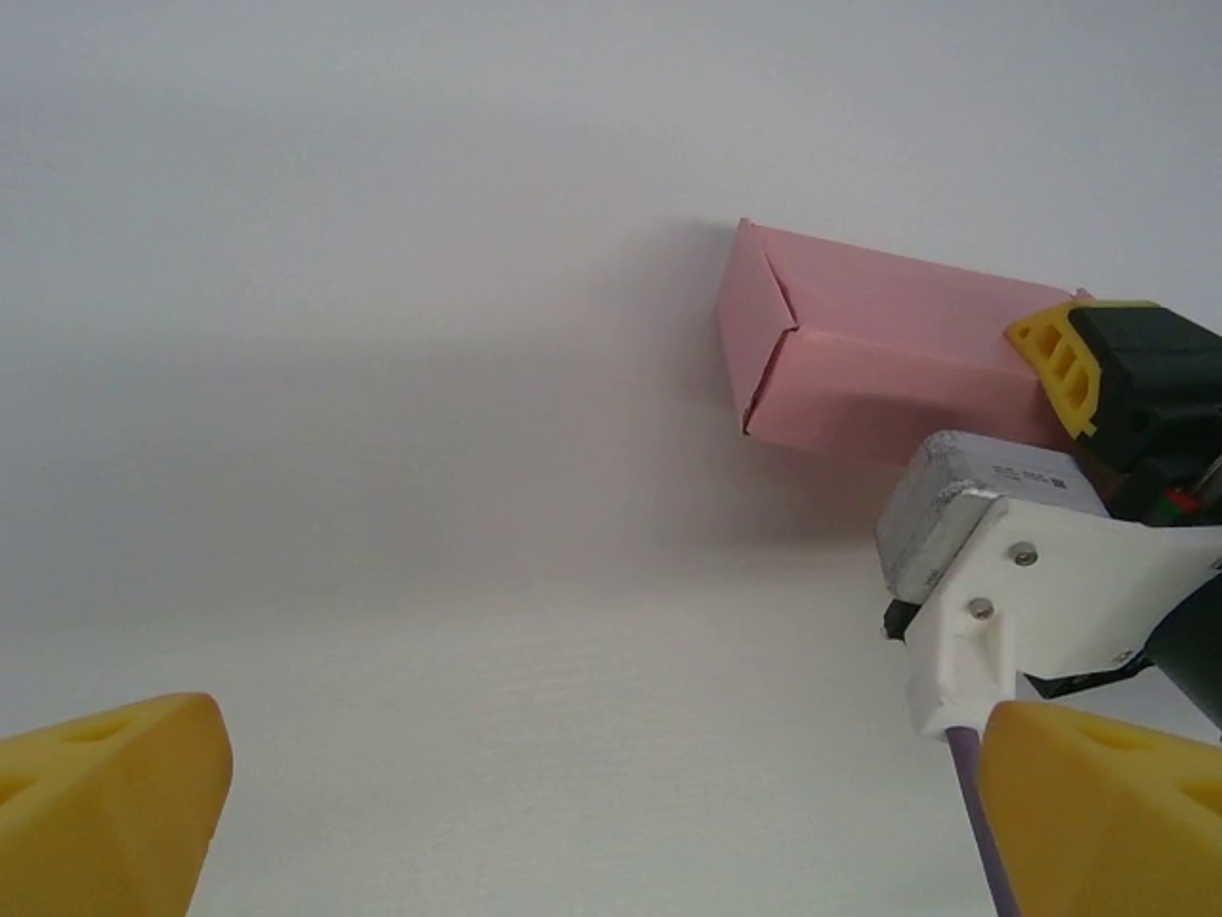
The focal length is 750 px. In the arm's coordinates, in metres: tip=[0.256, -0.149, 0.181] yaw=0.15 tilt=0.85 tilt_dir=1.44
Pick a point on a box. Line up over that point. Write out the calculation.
Box: pixel (860, 344)
Going straight down, the gripper lands at: (464, 733)
Error right in the image ≈ 0.103 m
Error up in the image ≈ 0.113 m
Image right, in the arm's axes = (cos(yaw), sin(yaw)) = (cos(0.15), sin(0.15)) = (0.989, 0.149)
Image up, in the arm's axes = (-sin(yaw), cos(yaw)) = (-0.149, 0.989)
Move = error right × image right + error up × image up = 0.103 × (0.989, 0.149) + 0.113 × (-0.149, 0.989) = (0.085, 0.127) m
New position = tip + move = (0.256, -0.149) + (0.085, 0.127) = (0.341, -0.022) m
Distance to move = √(0.085² + 0.127²) = 0.153 m
Lined up to begin with (within 0.02 m)? 0.153 ≥ 0.02, so no
